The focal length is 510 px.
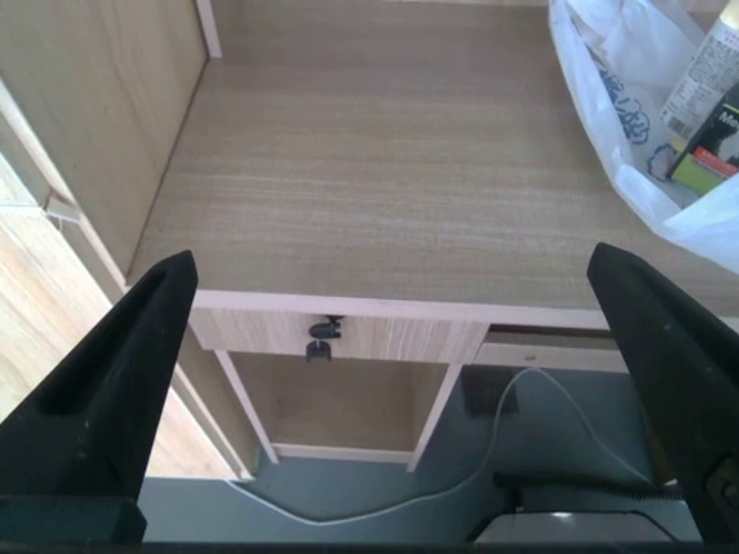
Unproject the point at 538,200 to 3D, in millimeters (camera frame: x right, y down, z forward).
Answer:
(150, -68, 474)

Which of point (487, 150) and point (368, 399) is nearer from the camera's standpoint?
point (487, 150)

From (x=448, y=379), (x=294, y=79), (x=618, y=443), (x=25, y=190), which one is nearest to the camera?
(x=25, y=190)

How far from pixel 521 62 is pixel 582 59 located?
143mm

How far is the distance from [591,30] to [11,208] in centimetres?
55.2

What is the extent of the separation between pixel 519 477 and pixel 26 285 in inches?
35.78

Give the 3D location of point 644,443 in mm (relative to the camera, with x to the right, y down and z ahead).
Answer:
(544, 334, 1049)

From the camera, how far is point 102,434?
7.9 centimetres

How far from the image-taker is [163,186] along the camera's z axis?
46.0 centimetres

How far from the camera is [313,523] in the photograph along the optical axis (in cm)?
92.6

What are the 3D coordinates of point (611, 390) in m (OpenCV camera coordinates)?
(0.505, 0.240, 1.105)

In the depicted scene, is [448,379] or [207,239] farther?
[448,379]

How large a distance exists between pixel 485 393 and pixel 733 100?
2.511ft

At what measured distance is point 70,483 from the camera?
0.070 meters

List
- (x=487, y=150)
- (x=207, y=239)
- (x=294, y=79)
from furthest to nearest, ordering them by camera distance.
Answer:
(x=294, y=79) > (x=487, y=150) > (x=207, y=239)

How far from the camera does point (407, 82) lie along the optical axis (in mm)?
567

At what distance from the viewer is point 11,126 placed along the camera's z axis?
0.893 ft

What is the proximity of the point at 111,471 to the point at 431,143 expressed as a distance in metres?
0.469

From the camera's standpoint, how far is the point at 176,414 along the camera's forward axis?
60.6 cm

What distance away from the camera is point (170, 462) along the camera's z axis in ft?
2.636

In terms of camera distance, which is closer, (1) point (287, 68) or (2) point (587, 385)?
(1) point (287, 68)

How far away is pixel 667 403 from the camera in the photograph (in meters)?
0.100

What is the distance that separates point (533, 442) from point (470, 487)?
0.525ft
